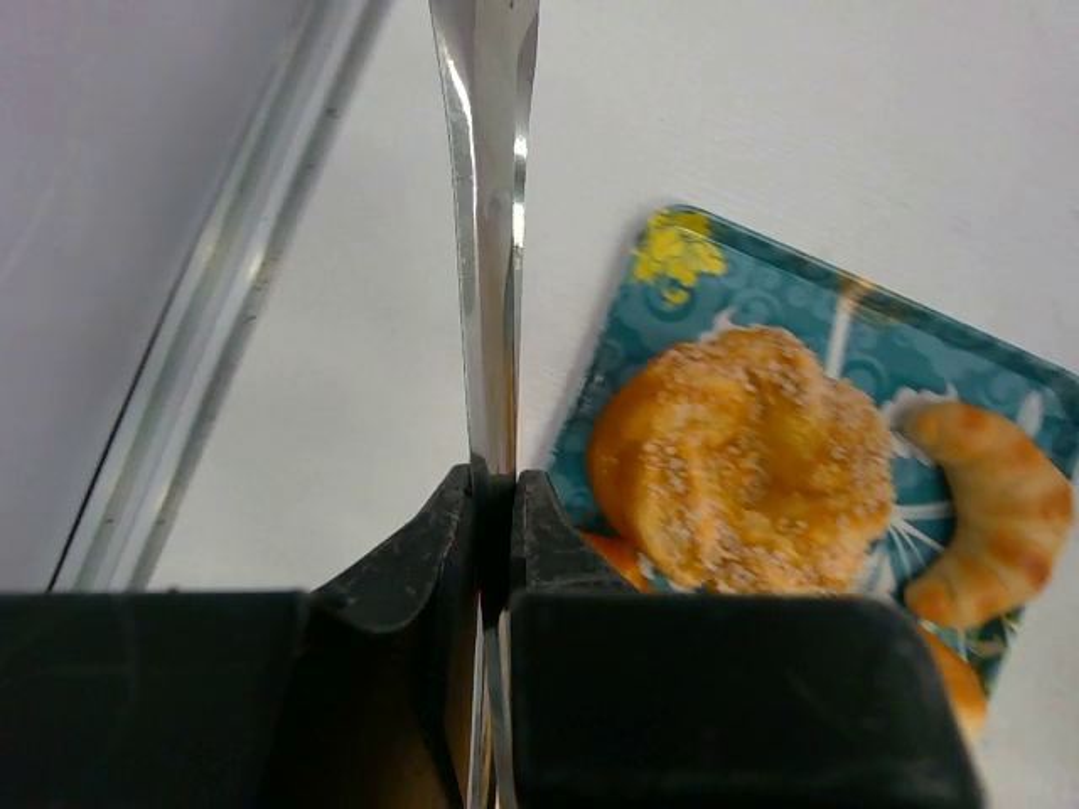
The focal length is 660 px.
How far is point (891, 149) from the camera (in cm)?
35.6
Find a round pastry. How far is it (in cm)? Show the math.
Position in the image: (739, 467)
Endpoints: (636, 377), (859, 563)
Apparent size = sqrt((859 - 636)^2 + (563 - 377)^2) = 290 px
Real size ≈ 12.1 cm
Distance from the camera = focal length * real size / apparent size = 660 * 12.1 / 290 = 27.5 cm
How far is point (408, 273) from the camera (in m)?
0.340
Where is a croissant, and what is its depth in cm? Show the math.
Position in the image: (1009, 492)
Endpoints: (987, 413), (987, 617)
Apparent size = 617 - 413 = 204 px
Real size ≈ 10.4 cm
Distance from the camera = focal length * real size / apparent size = 660 * 10.4 / 204 = 33.6 cm
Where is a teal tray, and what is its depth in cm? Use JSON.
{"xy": [705, 277], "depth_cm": 34.7}
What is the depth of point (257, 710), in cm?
3.3
